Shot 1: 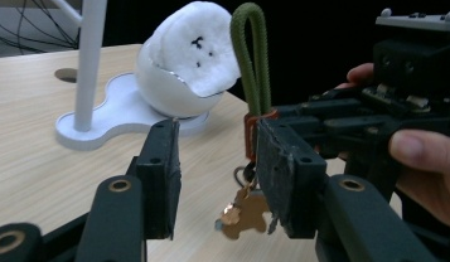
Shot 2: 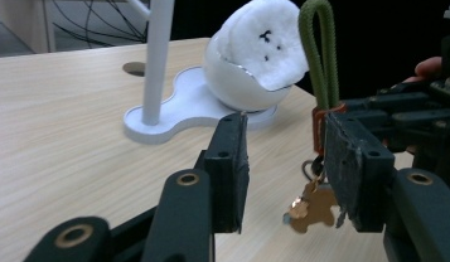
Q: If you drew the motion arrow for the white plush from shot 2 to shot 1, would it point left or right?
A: left
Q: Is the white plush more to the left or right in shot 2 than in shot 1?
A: right
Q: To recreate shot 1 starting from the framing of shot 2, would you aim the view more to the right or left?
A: right
